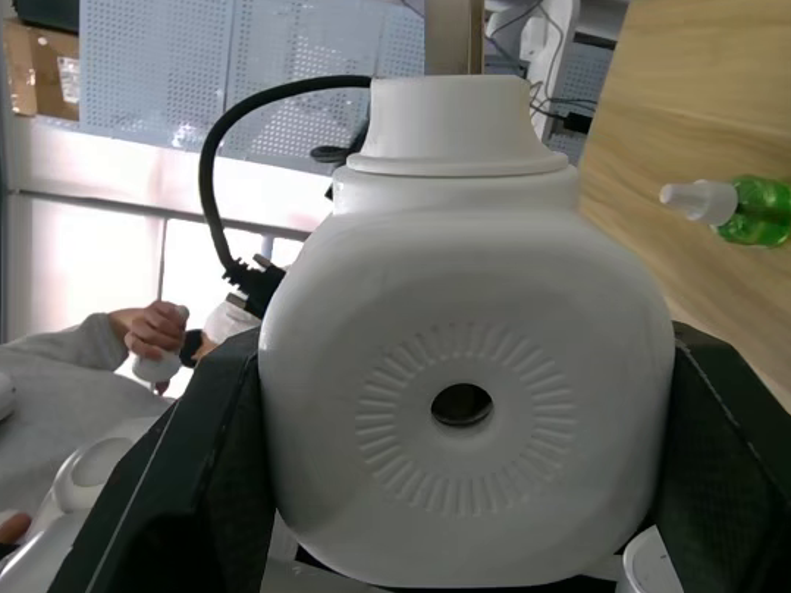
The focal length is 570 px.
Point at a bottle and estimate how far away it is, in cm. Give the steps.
Position in the image: (752, 210)
Edge pixels: (723, 238), (733, 179)
Size in the image = √((733 − 723)² + (238 − 179)²) = 60 px
Physical size ≈ 4.2 cm
Depth = focal length × physical size ÷ size in the image = 570 × 4.2 ÷ 60 = 39.9 cm
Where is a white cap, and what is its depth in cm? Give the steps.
Position in the image: (706, 200)
Edge pixels: (662, 203), (737, 203)
Size in the image = 737 − 662 = 75 px
Physical size ≈ 5.0 cm
Depth = focal length × physical size ÷ size in the image = 570 × 5.0 ÷ 75 = 38.0 cm
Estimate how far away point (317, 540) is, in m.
0.083
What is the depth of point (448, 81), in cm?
7.3
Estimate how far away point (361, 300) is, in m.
0.071
